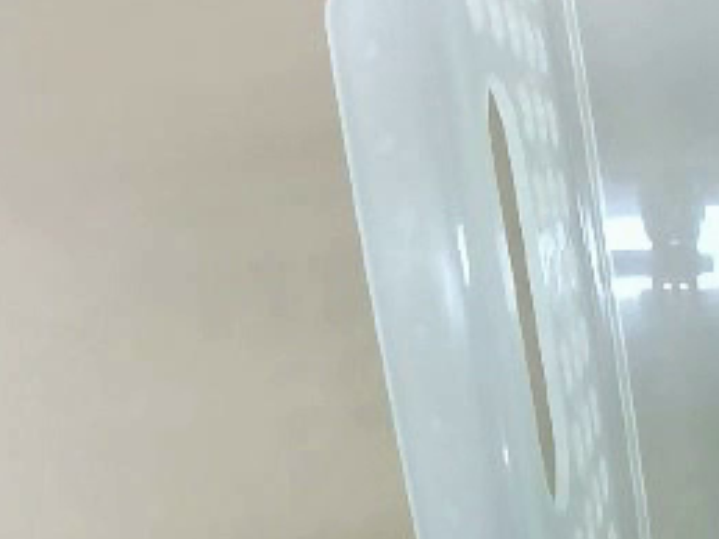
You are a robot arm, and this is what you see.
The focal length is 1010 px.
Looking at this photo, is the spot at pixel (40, 179) farther from the camera than the spot at pixel (426, 409)? Answer yes or no.

Yes.

How much extra depth does the spot at pixel (254, 298) have over the spot at pixel (473, 457) (meters)?

The spot at pixel (254, 298) sits 0.118m further back.

Find the depth of the spot at pixel (290, 165). I need it in meters.

Approximately 0.210m.

Report the depth value at the spot at pixel (267, 176). I need it in meters.

Its depth is about 0.212m.

how far away is the spot at pixel (409, 173) from the spot at pixel (473, 457)
I need it in meters.

Looks like 0.029m.

please estimate depth for the spot at pixel (409, 173)
I need it in meters.

It's roughly 0.097m from the lens.

